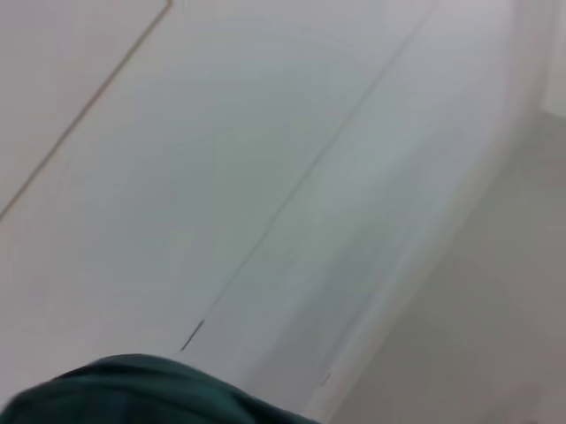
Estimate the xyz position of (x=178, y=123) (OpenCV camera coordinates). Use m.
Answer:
(-0.093, -0.086, 0.508)

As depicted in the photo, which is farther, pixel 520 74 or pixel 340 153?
pixel 520 74

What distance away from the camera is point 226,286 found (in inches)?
28.90

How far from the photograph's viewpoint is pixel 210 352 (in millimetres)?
804

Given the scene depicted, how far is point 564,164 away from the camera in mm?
1560

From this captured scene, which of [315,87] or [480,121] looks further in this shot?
[480,121]

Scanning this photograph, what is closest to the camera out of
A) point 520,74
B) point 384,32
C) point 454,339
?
point 384,32

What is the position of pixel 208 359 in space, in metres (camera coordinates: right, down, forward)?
(-0.104, 0.217, 0.809)

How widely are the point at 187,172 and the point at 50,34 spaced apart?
0.203 m

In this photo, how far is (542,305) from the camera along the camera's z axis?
145.3 cm

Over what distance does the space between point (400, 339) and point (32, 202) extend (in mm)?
1266

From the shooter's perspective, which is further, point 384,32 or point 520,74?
point 520,74

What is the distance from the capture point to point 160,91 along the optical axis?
18.65 inches

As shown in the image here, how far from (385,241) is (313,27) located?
2.002 feet

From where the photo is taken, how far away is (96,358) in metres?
0.607

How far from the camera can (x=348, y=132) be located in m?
0.753

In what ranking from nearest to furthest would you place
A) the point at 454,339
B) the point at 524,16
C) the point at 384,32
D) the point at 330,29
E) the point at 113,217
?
the point at 113,217, the point at 330,29, the point at 384,32, the point at 524,16, the point at 454,339

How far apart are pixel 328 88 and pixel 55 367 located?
440 mm

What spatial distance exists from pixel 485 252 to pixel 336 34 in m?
1.098

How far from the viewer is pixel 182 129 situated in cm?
51.7

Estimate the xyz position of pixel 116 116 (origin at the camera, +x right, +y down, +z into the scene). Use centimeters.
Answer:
(-13.5, -8.2, 45.3)

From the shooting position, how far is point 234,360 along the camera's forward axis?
881 mm

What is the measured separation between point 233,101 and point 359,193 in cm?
38.8
